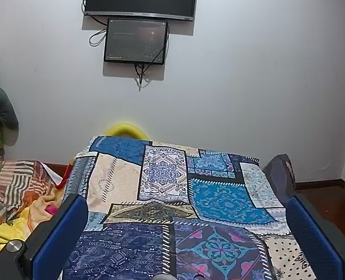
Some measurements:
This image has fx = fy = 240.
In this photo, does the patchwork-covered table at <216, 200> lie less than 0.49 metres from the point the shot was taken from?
no
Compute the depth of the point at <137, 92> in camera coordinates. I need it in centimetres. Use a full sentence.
The point at <137, 92> lies at roughly 156.8 centimetres from the camera.
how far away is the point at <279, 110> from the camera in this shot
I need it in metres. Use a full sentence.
From the viewpoint of this photo, the point at <279, 110> is 1.697 metres away.
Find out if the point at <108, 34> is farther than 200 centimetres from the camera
no
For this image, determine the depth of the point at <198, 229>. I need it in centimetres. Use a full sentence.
Along the camera's viewing axis, the point at <198, 229> is 49.3 centimetres out.
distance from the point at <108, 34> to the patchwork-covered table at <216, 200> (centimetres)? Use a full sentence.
Going straight from the point at <108, 34> to the patchwork-covered table at <216, 200> covers 119.4 centimetres.
